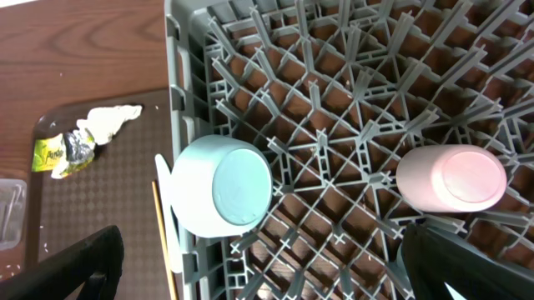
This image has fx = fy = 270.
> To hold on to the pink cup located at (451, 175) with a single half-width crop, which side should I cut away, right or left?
Left
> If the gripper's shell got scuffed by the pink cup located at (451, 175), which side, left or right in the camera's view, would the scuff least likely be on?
Left
